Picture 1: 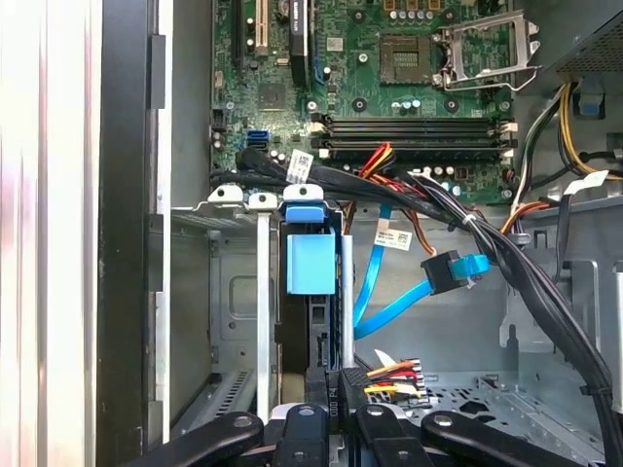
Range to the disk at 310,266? about 169 millimetres
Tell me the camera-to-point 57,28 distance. about 335 millimetres
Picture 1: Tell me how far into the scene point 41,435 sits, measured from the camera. about 324 millimetres
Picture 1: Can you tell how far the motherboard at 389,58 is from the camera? about 313 millimetres
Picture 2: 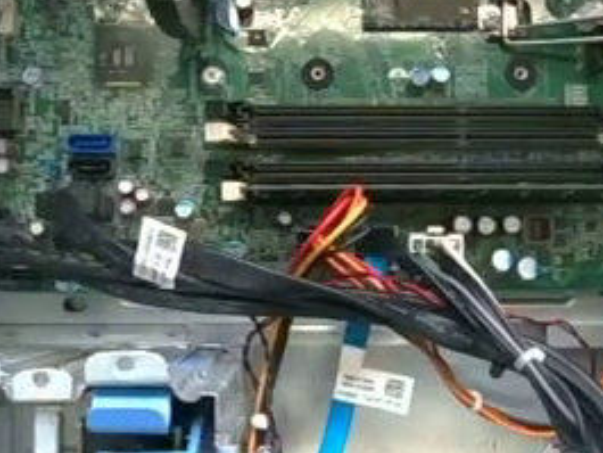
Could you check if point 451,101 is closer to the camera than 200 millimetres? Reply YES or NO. NO
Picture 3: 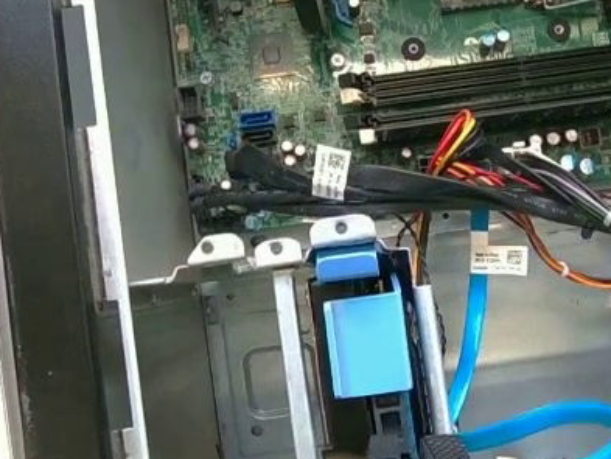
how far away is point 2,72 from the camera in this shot about 159 millimetres
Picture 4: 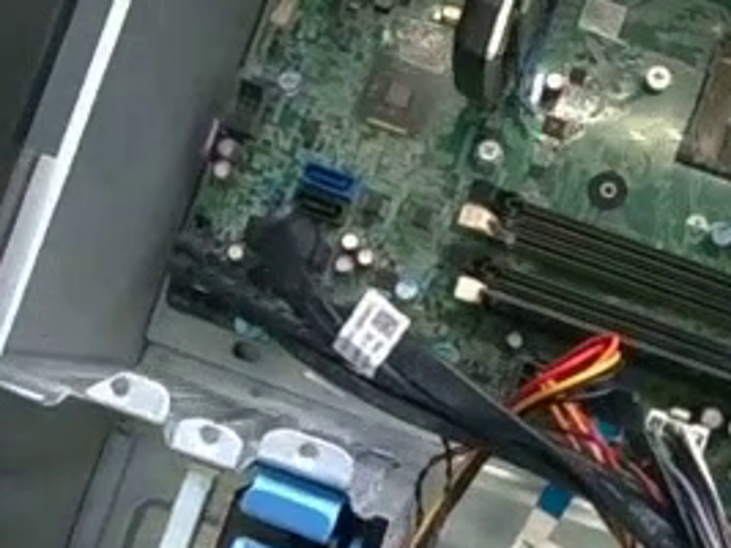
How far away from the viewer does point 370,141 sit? about 343 millimetres
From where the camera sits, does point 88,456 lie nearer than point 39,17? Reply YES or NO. NO
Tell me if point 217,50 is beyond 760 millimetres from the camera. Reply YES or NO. NO
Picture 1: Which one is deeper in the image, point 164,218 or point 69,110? point 69,110
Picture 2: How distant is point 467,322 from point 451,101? about 96 millimetres
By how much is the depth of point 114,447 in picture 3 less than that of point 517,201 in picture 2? 171 millimetres
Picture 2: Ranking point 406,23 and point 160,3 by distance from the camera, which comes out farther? point 406,23
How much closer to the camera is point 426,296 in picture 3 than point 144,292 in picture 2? 95 millimetres
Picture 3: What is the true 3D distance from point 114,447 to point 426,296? about 90 millimetres
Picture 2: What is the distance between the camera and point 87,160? about 327 millimetres
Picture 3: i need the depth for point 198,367 about 298 millimetres
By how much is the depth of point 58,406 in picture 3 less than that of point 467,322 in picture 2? 121 millimetres
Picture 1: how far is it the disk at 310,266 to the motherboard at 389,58 about 224 millimetres
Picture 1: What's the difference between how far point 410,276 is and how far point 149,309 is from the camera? about 169 millimetres
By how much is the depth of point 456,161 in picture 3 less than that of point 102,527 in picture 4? 92 millimetres
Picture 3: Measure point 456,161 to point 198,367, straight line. about 154 millimetres
